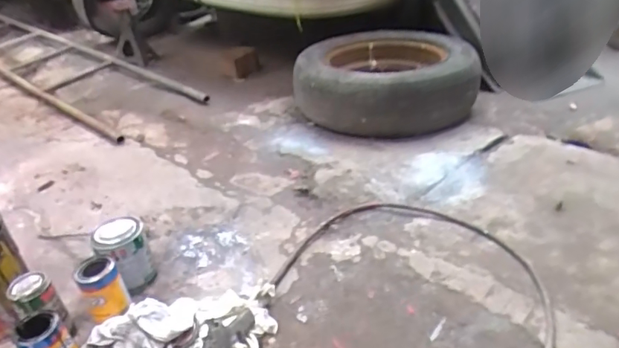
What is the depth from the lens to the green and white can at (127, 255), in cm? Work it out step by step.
Edges: (102, 223), (153, 280)
True size across the view: about 15.9 cm
Size in the image = sqrt((153 - 102)^2 + (280 - 223)^2) = 76 px
Focal length: about 500 px
Distance from the camera = focal length * true size / size in the image = 500 * 15.9 / 76 = 104.6 cm
